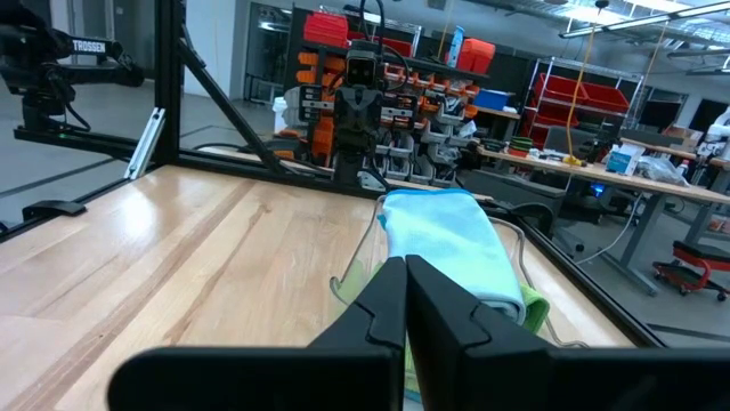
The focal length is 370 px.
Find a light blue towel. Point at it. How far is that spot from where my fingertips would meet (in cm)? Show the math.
Where the fingertips would meet: pixel (402, 270), depth ≈ 10.9 cm
Light blue towel: pixel (435, 222), depth ≈ 35.1 cm
Ahead = object depth - fingertip depth = 35.1 - 10.9 = 24.2 cm
Right of the fingertips ≈ 5.5 cm
Down from the fingertips ≈ -0.5 cm
Total distance = √(ahead² + right² + down²) = √(24.2² + 5.5² + (-0.5)²) = 24.8 cm
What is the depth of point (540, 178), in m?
2.434
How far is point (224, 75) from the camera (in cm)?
505.3
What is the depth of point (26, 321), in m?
0.299
